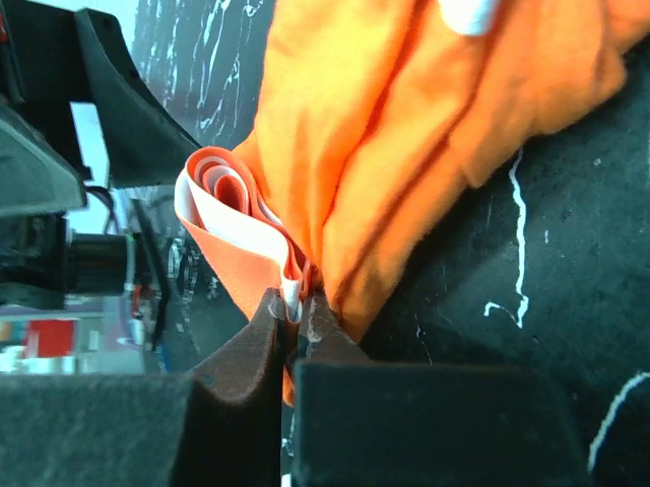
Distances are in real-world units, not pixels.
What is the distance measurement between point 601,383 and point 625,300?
16mm

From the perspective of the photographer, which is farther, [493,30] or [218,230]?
[218,230]

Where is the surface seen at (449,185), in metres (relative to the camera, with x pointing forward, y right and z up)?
(0.100, 0.028, 0.013)

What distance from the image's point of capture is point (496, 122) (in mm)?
87

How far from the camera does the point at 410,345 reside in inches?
4.82

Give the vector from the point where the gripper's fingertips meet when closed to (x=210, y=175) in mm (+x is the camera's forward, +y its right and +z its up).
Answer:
(1, -30, 43)

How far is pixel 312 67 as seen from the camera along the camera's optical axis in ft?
0.388

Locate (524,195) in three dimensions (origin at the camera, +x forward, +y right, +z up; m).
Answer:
(0.096, 0.043, 0.010)

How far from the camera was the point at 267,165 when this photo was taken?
0.431ft

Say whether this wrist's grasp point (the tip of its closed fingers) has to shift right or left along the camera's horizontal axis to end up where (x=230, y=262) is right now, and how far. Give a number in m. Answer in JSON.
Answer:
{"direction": "left", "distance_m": 0.024}

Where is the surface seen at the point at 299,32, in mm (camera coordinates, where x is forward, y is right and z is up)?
(124, -7, 59)

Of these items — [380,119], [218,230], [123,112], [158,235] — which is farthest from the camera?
[158,235]

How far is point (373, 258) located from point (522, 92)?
0.051m

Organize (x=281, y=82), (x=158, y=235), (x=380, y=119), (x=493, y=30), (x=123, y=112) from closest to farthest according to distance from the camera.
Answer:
(x=493, y=30), (x=380, y=119), (x=281, y=82), (x=123, y=112), (x=158, y=235)

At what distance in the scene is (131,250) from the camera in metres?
0.424

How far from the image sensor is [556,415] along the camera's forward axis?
0.031m

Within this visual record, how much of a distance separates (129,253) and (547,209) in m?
0.405

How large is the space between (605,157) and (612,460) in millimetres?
55

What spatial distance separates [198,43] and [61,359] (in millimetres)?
873

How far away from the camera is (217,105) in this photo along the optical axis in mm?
271

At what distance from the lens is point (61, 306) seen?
1.275ft

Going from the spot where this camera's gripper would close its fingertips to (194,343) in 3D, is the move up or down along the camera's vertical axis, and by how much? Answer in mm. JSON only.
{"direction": "down", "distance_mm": 48}

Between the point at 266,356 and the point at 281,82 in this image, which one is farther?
the point at 281,82

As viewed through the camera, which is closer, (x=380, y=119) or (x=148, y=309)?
(x=380, y=119)

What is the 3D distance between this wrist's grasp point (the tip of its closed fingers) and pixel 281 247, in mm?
21

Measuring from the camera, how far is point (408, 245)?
11.0 cm

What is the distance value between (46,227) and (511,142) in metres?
0.399
